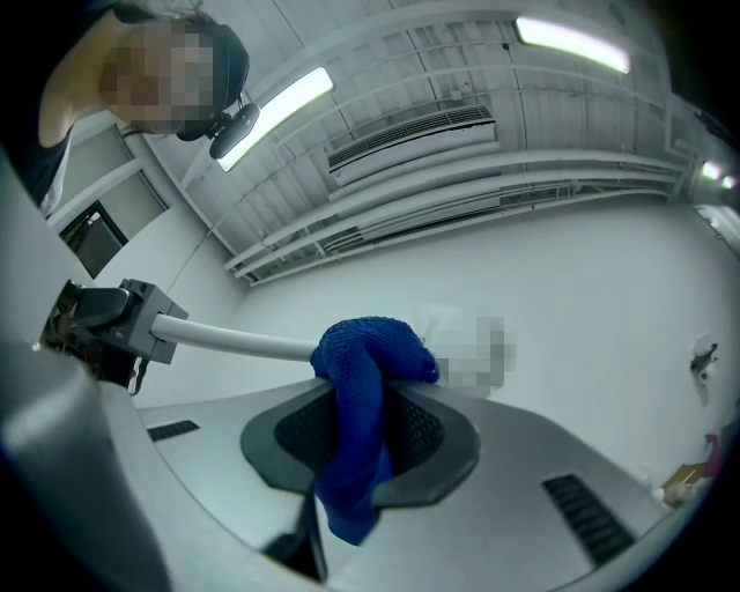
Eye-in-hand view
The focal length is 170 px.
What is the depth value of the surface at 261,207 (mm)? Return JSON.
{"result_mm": 1714}
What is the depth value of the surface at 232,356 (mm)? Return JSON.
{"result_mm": 1434}
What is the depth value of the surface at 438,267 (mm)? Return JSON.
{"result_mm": 1146}
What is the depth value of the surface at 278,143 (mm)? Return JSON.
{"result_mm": 1033}
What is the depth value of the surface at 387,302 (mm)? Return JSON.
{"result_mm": 1129}
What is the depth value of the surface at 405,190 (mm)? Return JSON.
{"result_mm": 1222}
